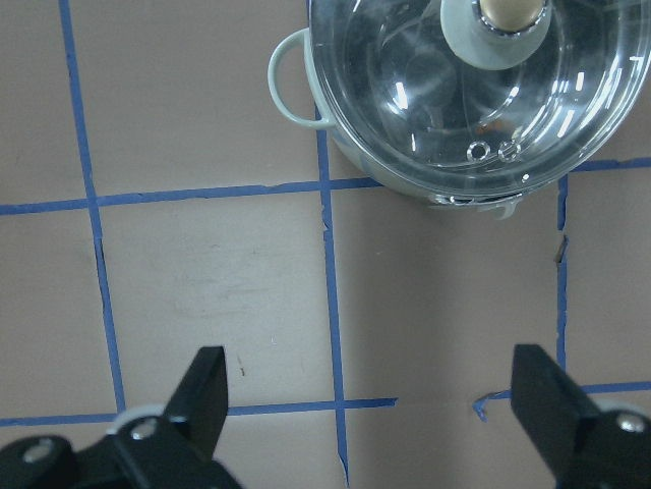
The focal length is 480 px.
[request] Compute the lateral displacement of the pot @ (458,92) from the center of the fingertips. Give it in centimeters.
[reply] 9.1 centimetres to the right
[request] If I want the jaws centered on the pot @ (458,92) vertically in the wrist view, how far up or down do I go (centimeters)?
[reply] 11.4 centimetres up
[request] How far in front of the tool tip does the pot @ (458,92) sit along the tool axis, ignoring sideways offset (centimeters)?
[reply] 29.1 centimetres
